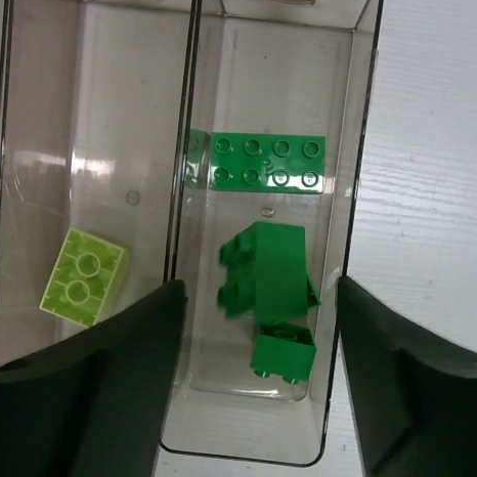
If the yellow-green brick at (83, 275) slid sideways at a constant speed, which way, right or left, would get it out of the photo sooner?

left

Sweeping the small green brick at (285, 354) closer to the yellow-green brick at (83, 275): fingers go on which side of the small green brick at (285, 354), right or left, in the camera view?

right

